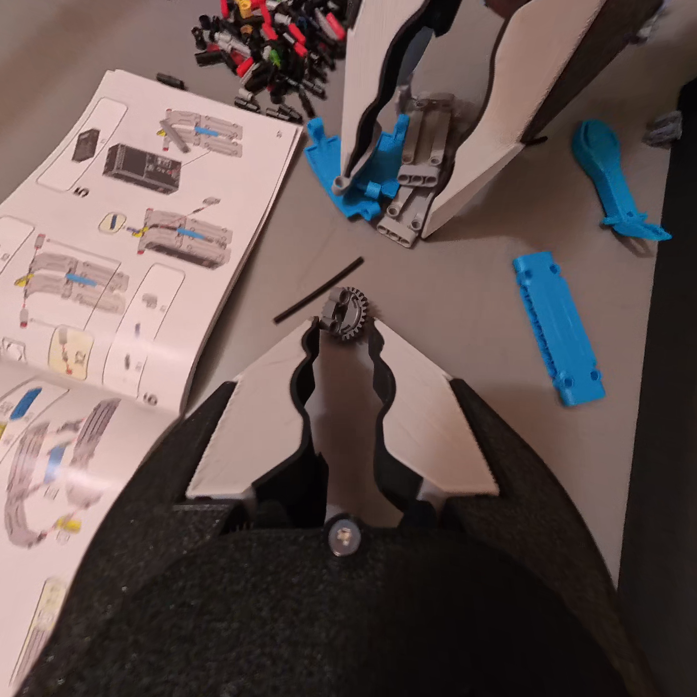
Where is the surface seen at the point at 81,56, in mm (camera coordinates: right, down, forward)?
(-172, -189, 189)

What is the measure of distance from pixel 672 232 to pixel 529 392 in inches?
5.63

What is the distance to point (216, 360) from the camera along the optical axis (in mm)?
158

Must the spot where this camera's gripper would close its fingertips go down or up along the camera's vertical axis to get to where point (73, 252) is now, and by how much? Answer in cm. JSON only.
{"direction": "up", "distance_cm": 3.5}

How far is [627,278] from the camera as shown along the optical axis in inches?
7.17

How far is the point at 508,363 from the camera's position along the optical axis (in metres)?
0.167

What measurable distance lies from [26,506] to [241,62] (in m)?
0.273

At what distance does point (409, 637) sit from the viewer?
1.61 inches

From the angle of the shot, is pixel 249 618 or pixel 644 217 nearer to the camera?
pixel 249 618

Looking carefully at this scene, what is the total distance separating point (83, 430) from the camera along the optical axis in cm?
13.1

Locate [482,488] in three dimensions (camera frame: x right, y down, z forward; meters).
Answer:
(0.029, 0.030, 0.064)

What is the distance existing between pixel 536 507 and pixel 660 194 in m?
0.257

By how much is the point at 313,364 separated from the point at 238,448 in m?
0.091

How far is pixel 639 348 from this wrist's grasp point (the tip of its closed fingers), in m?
0.174

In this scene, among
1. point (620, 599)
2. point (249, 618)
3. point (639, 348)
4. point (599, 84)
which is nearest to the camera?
point (249, 618)

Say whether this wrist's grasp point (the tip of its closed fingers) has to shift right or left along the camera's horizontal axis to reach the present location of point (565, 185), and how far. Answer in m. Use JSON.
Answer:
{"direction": "right", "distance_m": 0.143}

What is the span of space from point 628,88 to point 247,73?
27.0 centimetres

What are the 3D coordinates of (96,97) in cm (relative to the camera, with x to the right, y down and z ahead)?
(-15.6, -15.5, 18.1)

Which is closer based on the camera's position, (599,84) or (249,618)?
(249,618)

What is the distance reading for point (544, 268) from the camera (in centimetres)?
17.2

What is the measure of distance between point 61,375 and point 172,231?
0.093 meters

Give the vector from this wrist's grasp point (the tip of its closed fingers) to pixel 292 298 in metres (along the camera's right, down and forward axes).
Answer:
(-0.032, -0.014, 0.015)

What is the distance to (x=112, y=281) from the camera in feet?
0.495

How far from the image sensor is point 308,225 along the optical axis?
177 mm

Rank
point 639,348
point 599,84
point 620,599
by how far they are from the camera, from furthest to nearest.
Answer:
1. point 599,84
2. point 639,348
3. point 620,599

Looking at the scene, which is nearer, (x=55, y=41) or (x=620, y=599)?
(x=620, y=599)

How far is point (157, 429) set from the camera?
0.139 meters
